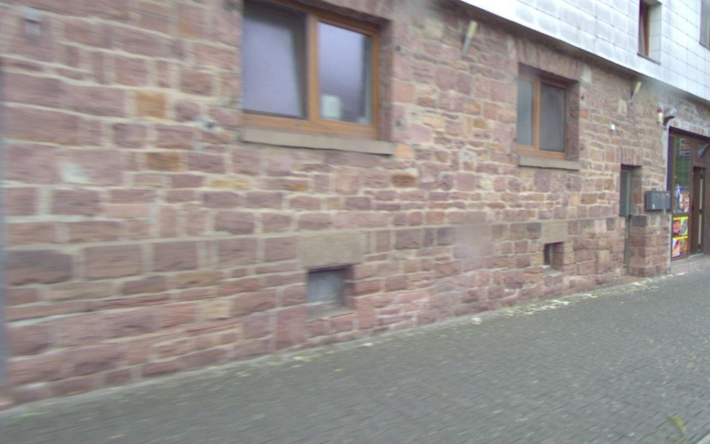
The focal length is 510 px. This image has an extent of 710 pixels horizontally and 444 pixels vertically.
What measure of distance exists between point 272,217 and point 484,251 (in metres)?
2.84

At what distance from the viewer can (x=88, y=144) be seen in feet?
12.0

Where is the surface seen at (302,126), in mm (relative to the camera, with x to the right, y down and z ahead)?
(-484, -870, 4935)

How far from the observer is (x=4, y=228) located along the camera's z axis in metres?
3.42

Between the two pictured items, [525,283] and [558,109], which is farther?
[558,109]

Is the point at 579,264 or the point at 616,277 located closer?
the point at 579,264

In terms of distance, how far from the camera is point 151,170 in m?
3.91

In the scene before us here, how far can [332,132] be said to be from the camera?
514 cm

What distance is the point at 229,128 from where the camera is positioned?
14.0 ft

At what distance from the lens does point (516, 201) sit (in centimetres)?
673

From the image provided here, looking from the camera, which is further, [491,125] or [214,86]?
[491,125]

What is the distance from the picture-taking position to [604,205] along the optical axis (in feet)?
27.3

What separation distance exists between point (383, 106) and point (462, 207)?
155 cm

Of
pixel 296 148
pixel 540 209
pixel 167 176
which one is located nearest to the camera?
pixel 167 176

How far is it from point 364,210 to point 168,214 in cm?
189

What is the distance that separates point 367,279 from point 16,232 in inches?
111

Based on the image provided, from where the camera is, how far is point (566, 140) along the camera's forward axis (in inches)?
310

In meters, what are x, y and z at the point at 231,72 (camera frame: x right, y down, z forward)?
(-0.98, -1.15, 4.23)

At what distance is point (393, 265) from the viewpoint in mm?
5280

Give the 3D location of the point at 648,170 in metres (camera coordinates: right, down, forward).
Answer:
(5.60, -0.95, 9.35)

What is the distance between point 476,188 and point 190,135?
3.48 m

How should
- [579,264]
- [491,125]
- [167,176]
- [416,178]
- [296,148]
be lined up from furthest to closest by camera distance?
[579,264], [491,125], [416,178], [296,148], [167,176]

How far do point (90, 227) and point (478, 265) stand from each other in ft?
13.6
